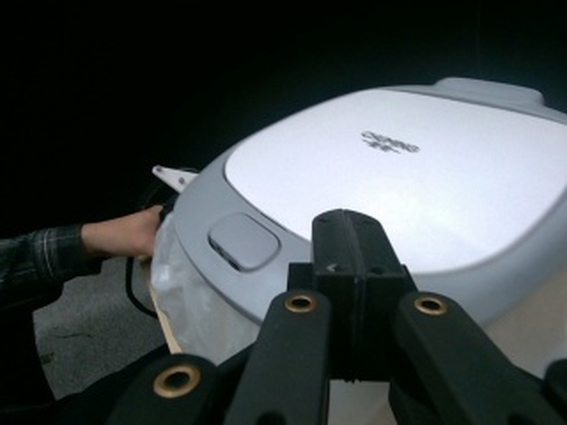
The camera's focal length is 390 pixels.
- i need the depth for the point at (436, 333)
A rough figure will do.
- 6 centimetres
- From this vantage point, how far off is the point at (514, 30)? A rough figure will do.
- 136 centimetres
- Give the depth of the point at (45, 397) relative to the camera. A rough figure will do.
- 61 centimetres
- how far away is the point at (333, 284) from the camera in this shot
A rough figure will do.
- 8 centimetres
